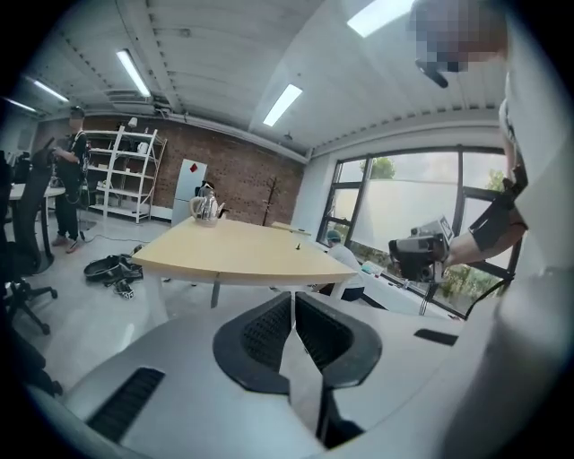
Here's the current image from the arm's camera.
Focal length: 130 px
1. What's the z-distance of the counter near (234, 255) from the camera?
Somewhere near 0.55 metres.
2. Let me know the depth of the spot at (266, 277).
Somewhere near 0.46 metres.
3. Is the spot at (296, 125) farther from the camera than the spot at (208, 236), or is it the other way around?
The spot at (296, 125) is deeper.
